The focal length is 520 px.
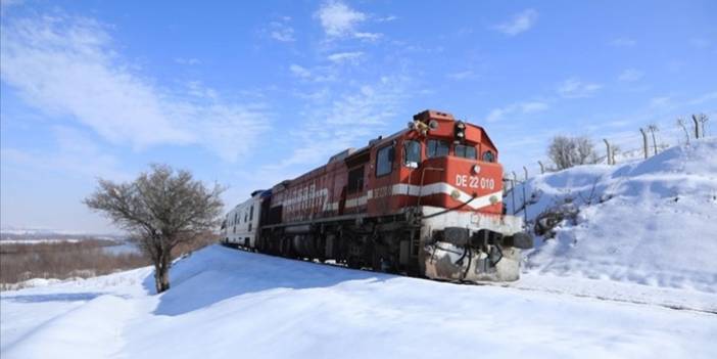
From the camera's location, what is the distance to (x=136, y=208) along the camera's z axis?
22969mm

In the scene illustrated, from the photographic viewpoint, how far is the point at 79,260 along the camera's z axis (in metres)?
70.6

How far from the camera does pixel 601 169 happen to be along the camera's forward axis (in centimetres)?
2484

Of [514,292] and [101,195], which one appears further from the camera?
[101,195]

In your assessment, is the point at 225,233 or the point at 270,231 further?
the point at 225,233

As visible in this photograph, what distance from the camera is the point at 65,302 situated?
2217cm

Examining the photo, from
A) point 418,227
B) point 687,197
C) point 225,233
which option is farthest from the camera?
point 225,233

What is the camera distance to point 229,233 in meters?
37.1

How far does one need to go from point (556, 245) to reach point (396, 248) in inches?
358

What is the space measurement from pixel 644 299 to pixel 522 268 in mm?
7378

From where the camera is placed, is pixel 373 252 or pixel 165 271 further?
pixel 165 271

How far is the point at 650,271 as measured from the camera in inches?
545

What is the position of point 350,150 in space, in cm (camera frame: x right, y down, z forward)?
(-22, -82, 1484)

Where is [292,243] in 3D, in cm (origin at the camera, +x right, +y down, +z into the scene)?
(-251, 245, 1964)

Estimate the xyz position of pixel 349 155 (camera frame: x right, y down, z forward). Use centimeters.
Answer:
(-24, -65, 1423)

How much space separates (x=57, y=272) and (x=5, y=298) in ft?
118

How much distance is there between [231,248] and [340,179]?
2215 centimetres

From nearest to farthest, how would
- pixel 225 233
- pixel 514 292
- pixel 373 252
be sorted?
1. pixel 514 292
2. pixel 373 252
3. pixel 225 233

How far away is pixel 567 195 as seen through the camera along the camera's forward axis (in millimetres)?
22812

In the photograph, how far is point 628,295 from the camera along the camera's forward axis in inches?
396

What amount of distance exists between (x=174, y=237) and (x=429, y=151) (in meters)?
16.1

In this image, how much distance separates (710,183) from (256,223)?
19270 mm

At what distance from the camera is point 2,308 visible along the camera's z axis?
22219 mm
